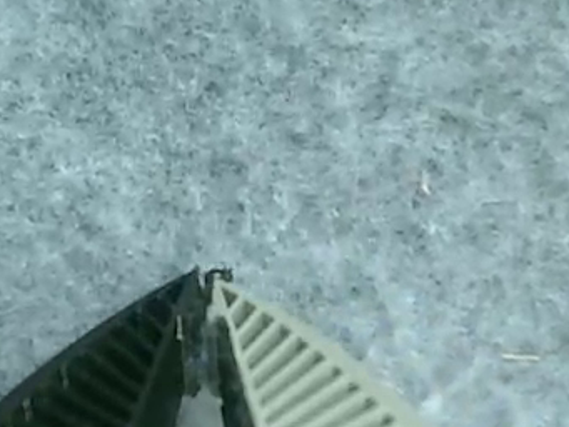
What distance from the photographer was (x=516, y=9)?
0.119 meters

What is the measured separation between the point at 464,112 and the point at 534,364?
4.4 cm

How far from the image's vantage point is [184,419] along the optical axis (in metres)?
0.131

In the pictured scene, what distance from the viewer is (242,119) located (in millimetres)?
123

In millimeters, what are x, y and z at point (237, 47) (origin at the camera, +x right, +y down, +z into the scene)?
(-8, -27, 121)

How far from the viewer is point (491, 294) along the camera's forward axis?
0.418 ft

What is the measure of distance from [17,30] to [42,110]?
1.4 centimetres

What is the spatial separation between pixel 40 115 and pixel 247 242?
41mm

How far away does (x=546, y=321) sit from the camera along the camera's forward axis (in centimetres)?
12.9

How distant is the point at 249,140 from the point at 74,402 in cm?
5.0

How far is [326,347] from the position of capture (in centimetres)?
10.4

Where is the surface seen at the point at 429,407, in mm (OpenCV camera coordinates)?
(24, 33, 131)

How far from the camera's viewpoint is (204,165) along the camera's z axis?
0.406 ft

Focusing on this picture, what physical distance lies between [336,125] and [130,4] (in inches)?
1.54

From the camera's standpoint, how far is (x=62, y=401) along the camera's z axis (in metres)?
0.095

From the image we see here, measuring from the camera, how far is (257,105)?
123 mm

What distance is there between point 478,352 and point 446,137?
0.120ft

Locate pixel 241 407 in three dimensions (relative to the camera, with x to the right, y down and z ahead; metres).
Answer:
(-0.006, 0.025, 0.099)
